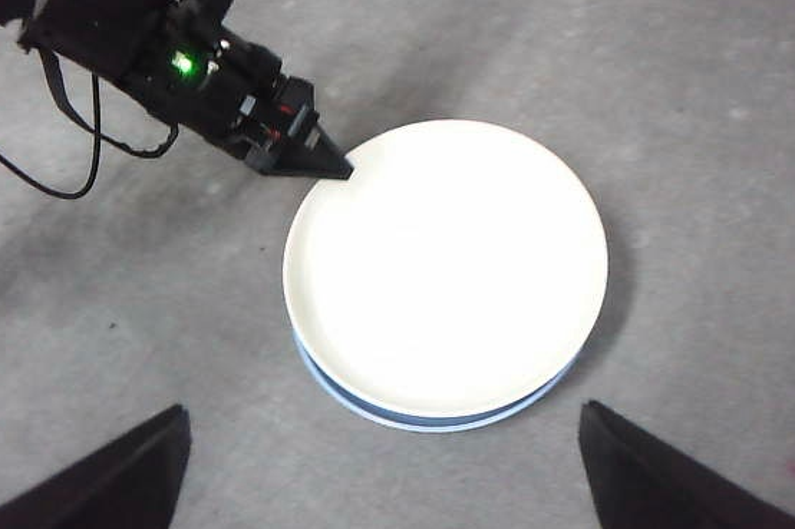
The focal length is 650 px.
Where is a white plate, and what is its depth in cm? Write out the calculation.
Position in the image: (445, 271)
Opposite edges: (283, 268), (606, 268)
Span in the image = 606 − 283 = 323 px
Real span ≈ 20.6 cm
Distance from the camera = focal length × real span / span in the image = 650 × 20.6 / 323 = 41.5 cm
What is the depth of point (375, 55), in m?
0.589
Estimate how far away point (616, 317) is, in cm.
42.3
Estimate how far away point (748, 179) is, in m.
0.463
